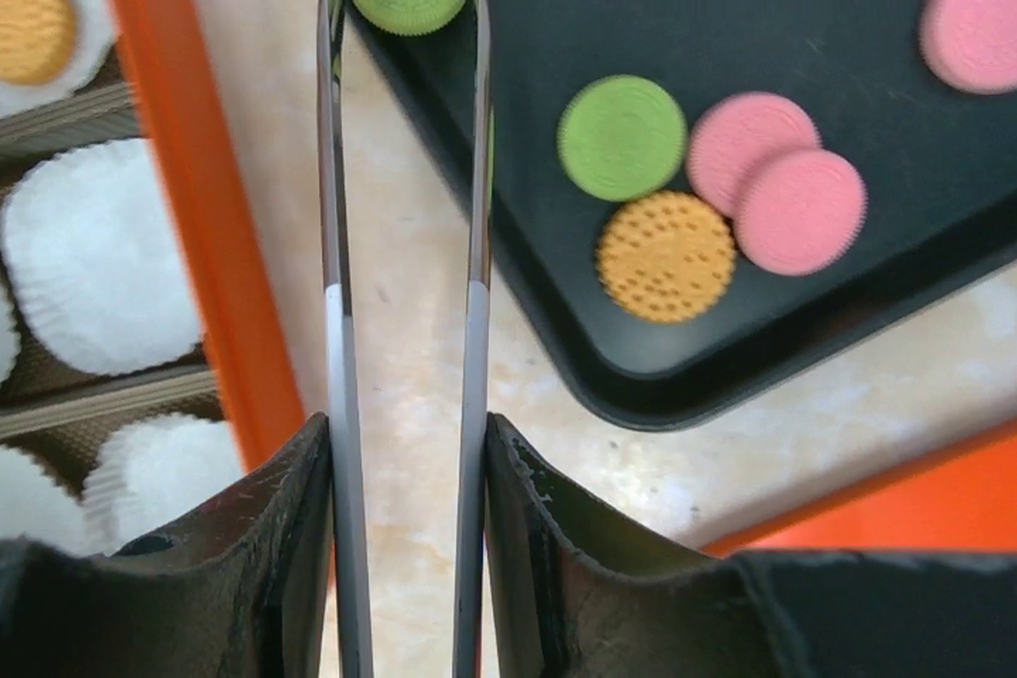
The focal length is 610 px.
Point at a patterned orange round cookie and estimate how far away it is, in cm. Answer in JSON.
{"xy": [664, 253], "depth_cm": 22.6}
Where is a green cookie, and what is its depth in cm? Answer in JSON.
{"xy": [622, 126], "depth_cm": 22.4}
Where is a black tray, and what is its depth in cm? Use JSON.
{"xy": [934, 140], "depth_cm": 21.8}
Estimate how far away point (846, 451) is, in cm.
24.0
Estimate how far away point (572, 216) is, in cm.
23.9
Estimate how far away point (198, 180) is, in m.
0.215
